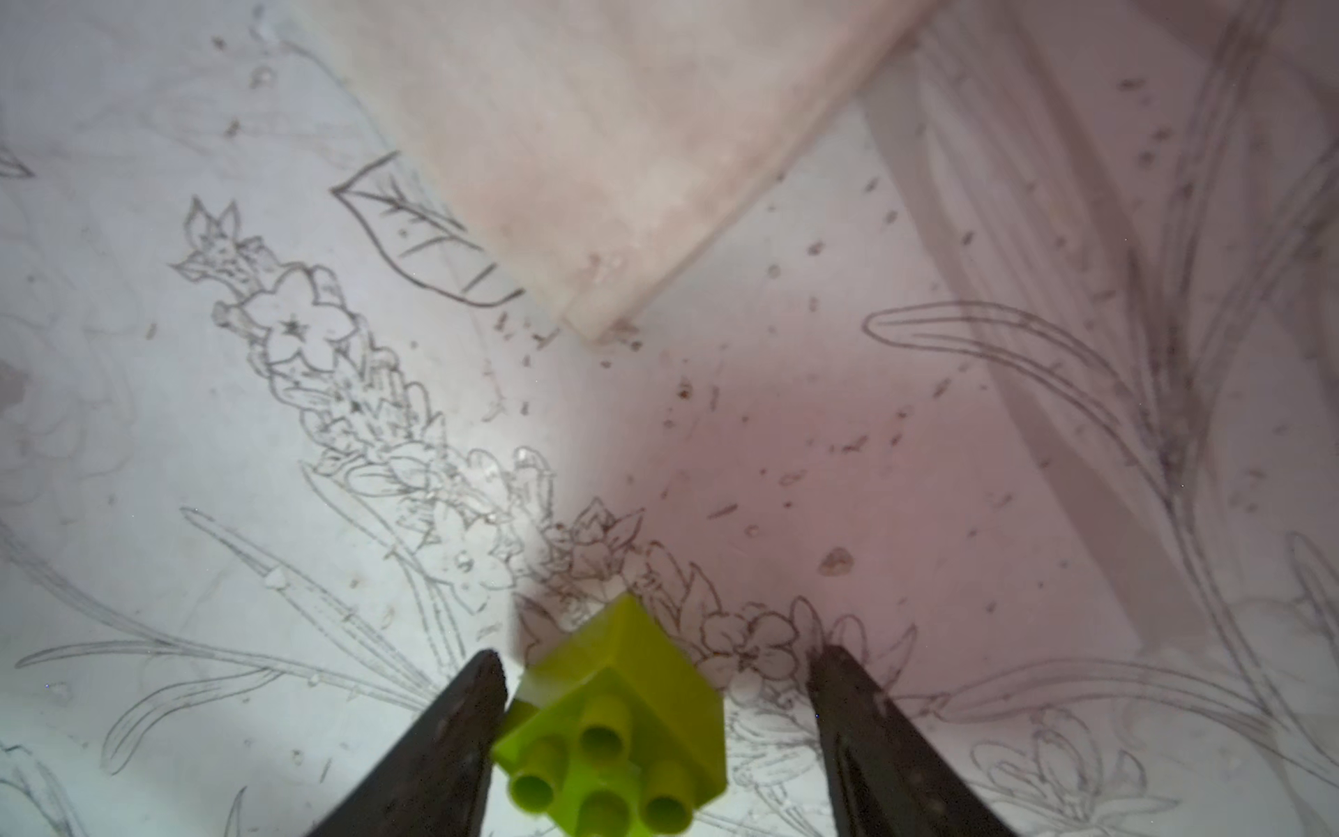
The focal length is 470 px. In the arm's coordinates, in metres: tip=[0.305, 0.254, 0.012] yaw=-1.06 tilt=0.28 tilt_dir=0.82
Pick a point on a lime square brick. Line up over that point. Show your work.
Lime square brick: at (616, 725)
Spot straight below the gripper: (661, 677)
Offset right in the image ≈ -0.006 m
Offset up in the image ≈ 0.007 m, after correcting for the viewing angle (in raw pixels, the point is below the landing spot)
Image right, in the arm's axes = (cos(yaw), sin(yaw)) = (cos(-1.06), sin(-1.06)) = (0.489, -0.872)
Image up, in the arm's axes = (-sin(yaw), cos(yaw)) = (0.872, 0.489)
Move = offset right × image right + offset up × image up = -0.006 × (0.489, -0.872) + 0.007 × (0.872, 0.489) = (0.003, 0.009) m
Target = tip + move = (0.305, 0.254) + (0.003, 0.009) = (0.308, 0.263) m
Distance to move = √(0.003² + 0.009²) = 0.009 m
Lined up to begin with (within 0.02 m)? 0.009 < 0.02, so yes
